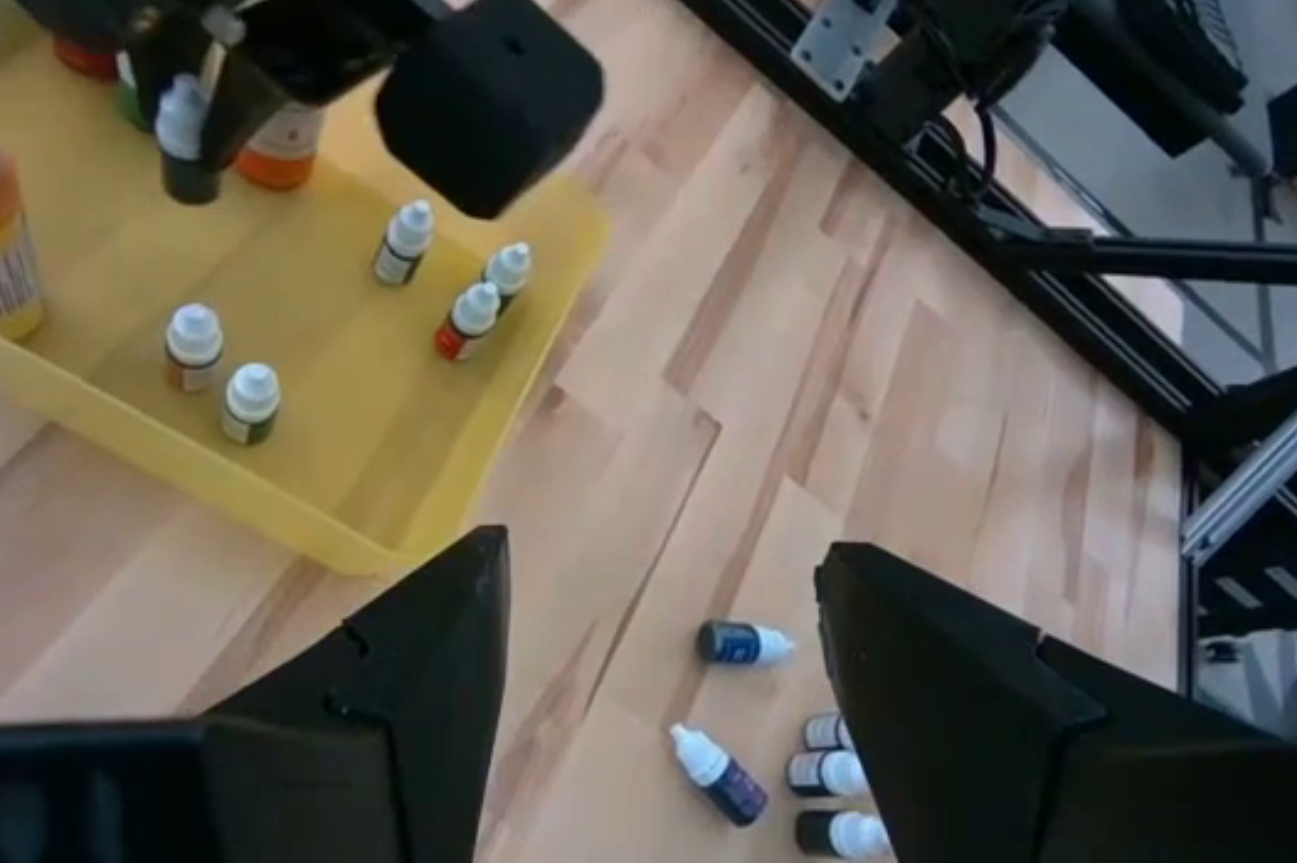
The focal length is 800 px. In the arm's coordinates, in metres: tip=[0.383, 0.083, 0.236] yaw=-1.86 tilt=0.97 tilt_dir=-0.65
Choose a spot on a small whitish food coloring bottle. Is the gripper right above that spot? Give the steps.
Small whitish food coloring bottle: at (252, 403)
Where the gripper would land: (343, 767)
Gap right in the picture ≈ -0.058 m
Gap up in the picture ≈ 0.109 m
Picture right, in the arm's axes = (cos(yaw), sin(yaw)) = (cos(-1.86), sin(-1.86)) = (-0.285, -0.958)
Picture up, in the arm's axes = (-sin(yaw), cos(yaw)) = (0.958, -0.285)
Move = gap right × picture right + gap up × picture up = -0.058 × (-0.285, -0.958) + 0.109 × (0.958, -0.285) = (0.121, 0.024) m
New position = tip + move = (0.383, 0.083) + (0.121, 0.024) = (0.504, 0.107) m
Length of the move = √(0.121² + 0.024²) = 0.123 m
Lined up (within 0.02 m)? 0.123 ≥ 0.02, so no
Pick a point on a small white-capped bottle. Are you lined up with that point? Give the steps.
Small white-capped bottle: at (196, 324)
Where the gripper would land: (343, 767)
Gap right in the picture ≈ -0.081 m
Gap up in the picture ≈ 0.129 m
Picture right, in the arm's axes = (cos(yaw), sin(yaw)) = (cos(-1.86), sin(-1.86)) = (-0.285, -0.958)
Picture up, in the arm's axes = (-sin(yaw), cos(yaw)) = (0.958, -0.285)
Move = gap right × picture right + gap up × picture up = -0.081 × (-0.285, -0.958) + 0.129 × (0.958, -0.285) = (0.147, 0.041) m
New position = tip + move = (0.383, 0.083) + (0.147, 0.041) = (0.530, 0.124) m
Length of the move = √(0.147² + 0.041²) = 0.153 m
Lined up (within 0.02 m)? 0.153 ≥ 0.02, so no
